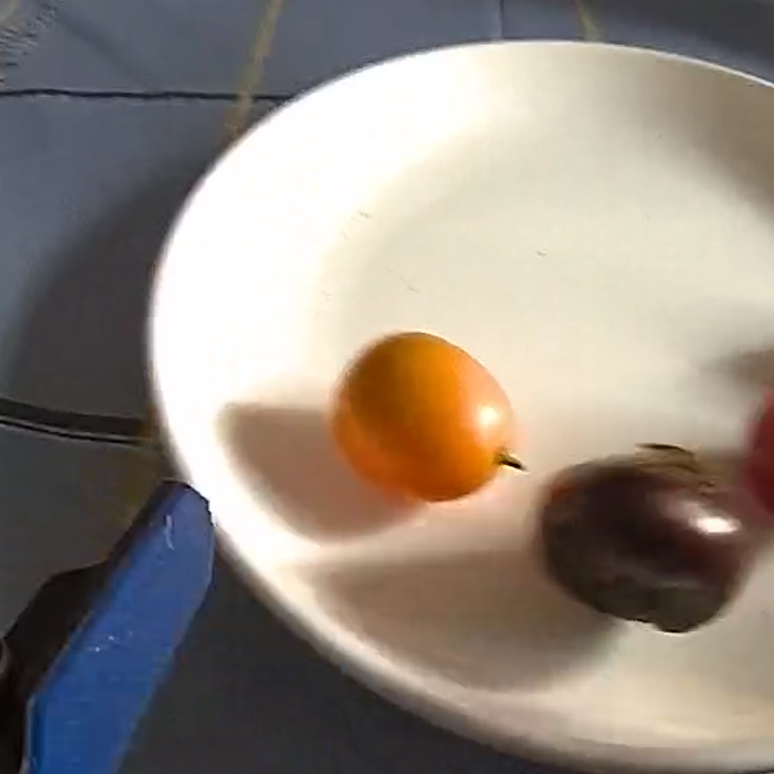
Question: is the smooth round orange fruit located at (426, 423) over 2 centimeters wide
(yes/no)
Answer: yes

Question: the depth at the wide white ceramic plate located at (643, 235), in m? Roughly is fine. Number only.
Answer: 0.27

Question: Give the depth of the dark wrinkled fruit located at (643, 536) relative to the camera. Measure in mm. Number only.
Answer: 140

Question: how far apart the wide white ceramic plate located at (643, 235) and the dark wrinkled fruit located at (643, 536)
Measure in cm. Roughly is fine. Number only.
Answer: 14

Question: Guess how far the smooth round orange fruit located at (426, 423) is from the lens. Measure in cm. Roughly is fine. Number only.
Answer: 16

